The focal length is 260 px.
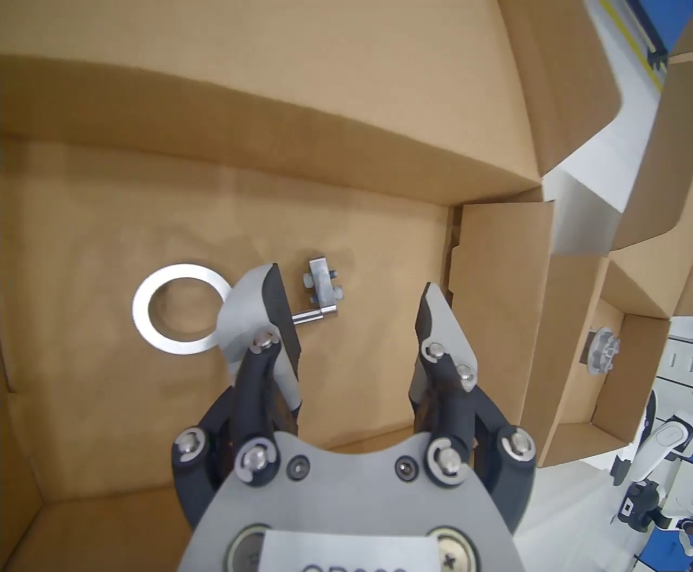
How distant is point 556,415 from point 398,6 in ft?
1.142

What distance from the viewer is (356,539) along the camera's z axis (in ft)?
0.160

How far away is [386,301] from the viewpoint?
220 mm

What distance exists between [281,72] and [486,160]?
5.02 inches

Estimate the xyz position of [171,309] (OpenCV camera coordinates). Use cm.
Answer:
(-10.7, 1.3, 15.6)

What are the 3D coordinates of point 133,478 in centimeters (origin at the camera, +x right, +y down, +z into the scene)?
(-13.7, 12.3, 15.5)

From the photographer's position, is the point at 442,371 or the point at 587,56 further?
the point at 587,56

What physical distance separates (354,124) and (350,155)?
0.025m

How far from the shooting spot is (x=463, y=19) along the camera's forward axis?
6.62 inches

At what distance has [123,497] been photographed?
15.0 centimetres

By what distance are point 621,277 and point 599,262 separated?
0.228 ft

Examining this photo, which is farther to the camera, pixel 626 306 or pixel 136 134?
pixel 626 306

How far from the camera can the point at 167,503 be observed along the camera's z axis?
150 mm

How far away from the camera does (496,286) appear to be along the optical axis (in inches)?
8.10

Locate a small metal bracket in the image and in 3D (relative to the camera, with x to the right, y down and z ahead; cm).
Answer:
(322, 293), at (-1.5, 0.4, 17.4)

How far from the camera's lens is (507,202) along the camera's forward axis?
0.207 m

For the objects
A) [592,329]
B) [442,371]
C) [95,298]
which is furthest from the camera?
[592,329]

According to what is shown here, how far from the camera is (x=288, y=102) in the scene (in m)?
0.108

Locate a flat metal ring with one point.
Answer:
[176, 309]
